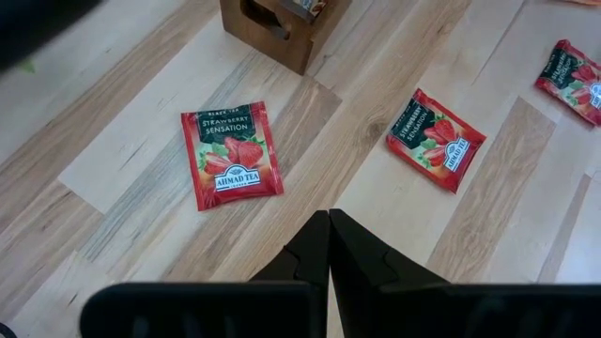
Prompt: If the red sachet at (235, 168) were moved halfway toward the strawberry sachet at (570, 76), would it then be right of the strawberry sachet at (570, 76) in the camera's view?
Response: no

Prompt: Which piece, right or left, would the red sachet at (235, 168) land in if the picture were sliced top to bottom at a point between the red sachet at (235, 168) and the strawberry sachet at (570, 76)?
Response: left

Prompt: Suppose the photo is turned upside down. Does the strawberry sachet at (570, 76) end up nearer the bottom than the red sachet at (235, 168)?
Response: yes

